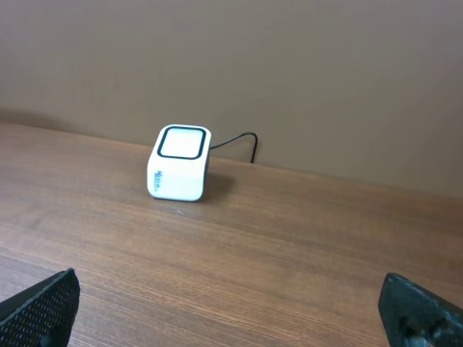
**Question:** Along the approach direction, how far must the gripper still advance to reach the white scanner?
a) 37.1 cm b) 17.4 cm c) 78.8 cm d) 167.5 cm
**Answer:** a

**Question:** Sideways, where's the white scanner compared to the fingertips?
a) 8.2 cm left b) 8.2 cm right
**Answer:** a

